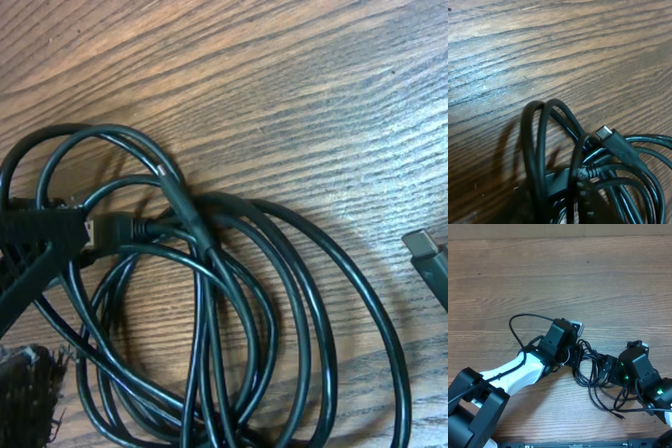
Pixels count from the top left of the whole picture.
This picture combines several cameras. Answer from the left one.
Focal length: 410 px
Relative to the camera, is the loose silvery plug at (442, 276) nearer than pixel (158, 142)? yes
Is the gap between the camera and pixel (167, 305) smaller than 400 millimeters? yes
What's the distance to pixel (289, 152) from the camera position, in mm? Approximately 159 millimeters.
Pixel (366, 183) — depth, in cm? Estimated at 14.4 centimeters.
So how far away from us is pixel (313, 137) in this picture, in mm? Its depth is about 154 millimeters.
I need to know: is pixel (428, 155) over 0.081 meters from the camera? yes
